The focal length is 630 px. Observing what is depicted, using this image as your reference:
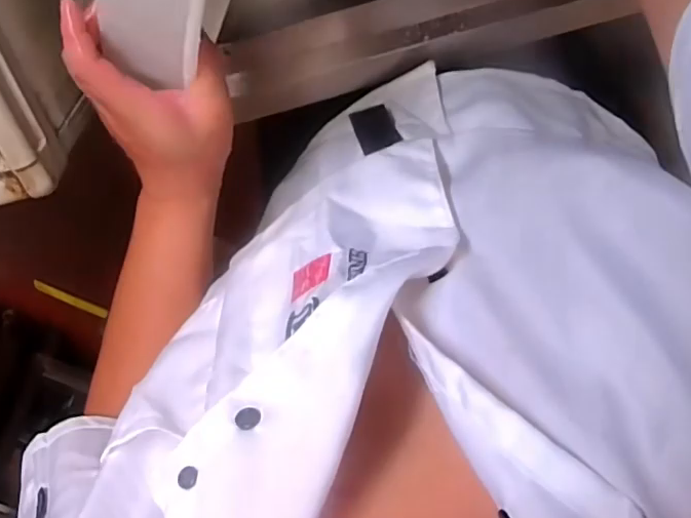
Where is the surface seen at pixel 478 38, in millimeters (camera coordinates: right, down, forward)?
(132, -208, 575)

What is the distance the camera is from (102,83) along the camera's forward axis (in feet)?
1.207

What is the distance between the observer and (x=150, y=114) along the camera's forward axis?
38.4 centimetres

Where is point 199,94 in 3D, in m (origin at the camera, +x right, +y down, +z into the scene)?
(-0.095, -0.106, 0.391)

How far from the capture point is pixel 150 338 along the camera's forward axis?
17.79 inches

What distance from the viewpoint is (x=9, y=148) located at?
49.2 cm

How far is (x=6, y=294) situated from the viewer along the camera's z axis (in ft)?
6.305

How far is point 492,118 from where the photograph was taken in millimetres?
485

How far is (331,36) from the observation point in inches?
23.25

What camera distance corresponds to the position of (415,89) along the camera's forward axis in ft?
1.785

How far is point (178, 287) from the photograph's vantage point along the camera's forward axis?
1.471 ft

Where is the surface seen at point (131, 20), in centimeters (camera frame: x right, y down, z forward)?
(-13.0, -14.2, 34.7)
